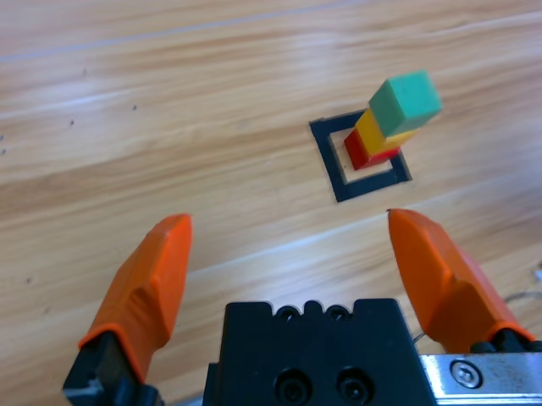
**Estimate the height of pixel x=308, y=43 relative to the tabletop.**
roughly 0.0 cm

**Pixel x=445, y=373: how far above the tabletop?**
roughly 28.6 cm

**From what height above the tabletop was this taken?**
roughly 35.6 cm

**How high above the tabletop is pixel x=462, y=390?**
roughly 28.8 cm

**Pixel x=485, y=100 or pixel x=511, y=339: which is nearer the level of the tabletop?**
pixel x=485, y=100

